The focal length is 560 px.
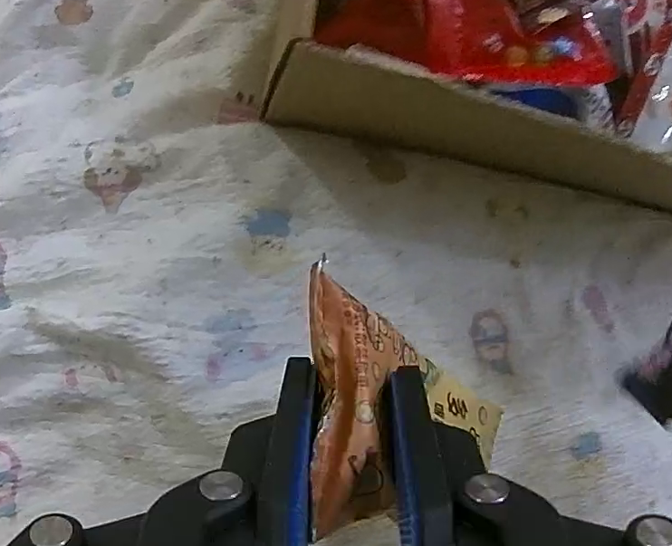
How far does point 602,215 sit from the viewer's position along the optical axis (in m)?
0.257

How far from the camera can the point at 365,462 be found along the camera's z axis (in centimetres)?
9.8

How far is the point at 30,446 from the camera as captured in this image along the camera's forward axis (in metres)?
0.174

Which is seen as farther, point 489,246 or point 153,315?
point 489,246

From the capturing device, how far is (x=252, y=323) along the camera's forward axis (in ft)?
0.652

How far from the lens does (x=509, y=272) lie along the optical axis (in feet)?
0.774

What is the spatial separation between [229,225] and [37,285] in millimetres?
76

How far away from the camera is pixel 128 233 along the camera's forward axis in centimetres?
19.2

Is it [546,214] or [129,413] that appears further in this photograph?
[546,214]

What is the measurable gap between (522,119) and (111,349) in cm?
15.7

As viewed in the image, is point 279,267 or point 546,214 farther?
point 546,214

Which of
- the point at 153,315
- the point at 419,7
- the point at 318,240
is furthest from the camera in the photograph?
the point at 318,240

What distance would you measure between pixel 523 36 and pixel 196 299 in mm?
143

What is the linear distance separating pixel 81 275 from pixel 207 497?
139 millimetres

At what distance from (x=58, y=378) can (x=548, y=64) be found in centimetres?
20.0

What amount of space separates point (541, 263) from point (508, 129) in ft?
0.277

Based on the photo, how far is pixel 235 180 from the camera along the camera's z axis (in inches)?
8.08

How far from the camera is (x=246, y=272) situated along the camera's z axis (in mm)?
201

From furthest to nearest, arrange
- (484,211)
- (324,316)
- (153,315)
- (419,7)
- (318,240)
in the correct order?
(484,211) > (318,240) > (153,315) > (419,7) > (324,316)

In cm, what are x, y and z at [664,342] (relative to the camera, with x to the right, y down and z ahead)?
(12.3, 2.8, 18.3)

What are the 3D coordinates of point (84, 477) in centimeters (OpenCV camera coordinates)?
(-8.9, 7.4, 17.5)

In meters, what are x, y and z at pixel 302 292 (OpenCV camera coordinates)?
(-0.012, 0.007, 0.208)

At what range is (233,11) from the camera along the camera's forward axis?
0.761 ft
